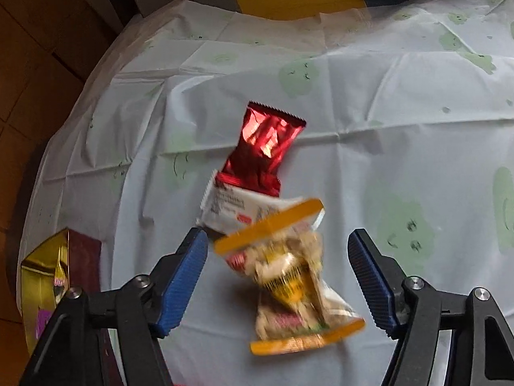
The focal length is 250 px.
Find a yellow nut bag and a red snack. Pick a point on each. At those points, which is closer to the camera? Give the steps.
Yellow nut bag: at (301, 315), depth ≈ 13.7 cm
Red snack: at (269, 131), depth ≈ 20.7 cm
Compare the depths: 13.7 < 20.7
Answer: yellow nut bag
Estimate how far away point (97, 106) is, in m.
0.364
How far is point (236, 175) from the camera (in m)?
0.200
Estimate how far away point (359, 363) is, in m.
0.128
